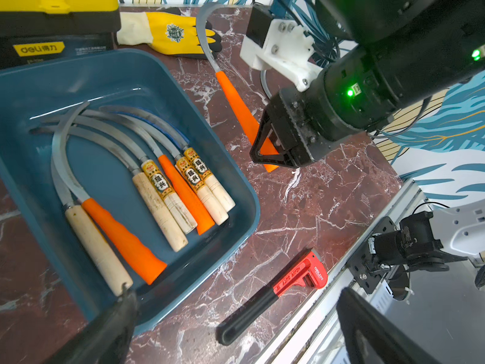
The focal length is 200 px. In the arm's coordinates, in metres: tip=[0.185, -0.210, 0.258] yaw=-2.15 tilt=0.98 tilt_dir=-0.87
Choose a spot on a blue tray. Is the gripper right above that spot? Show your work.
Blue tray: pixel (19, 95)
Going straight down, the gripper lands at: (179, 291)
Gap right in the image ≈ -0.240 m
Gap up in the image ≈ 0.228 m
Image right, in the arm's axes = (cos(yaw), sin(yaw)) = (cos(-2.15), sin(-2.15)) = (-0.547, -0.837)
Image up, in the arm's axes = (-sin(yaw), cos(yaw)) = (0.837, -0.547)
Move = gap right × image right + gap up × image up = -0.240 × (-0.547, -0.837) + 0.228 × (0.837, -0.547) = (0.322, 0.076) m
Goal = tip + move = (0.185, -0.210) + (0.322, 0.076) = (0.507, -0.134) m
Distance to move = √(0.322² + 0.076²) = 0.331 m
Lined up (within 0.02 m)? 0.331 ≥ 0.02, so no
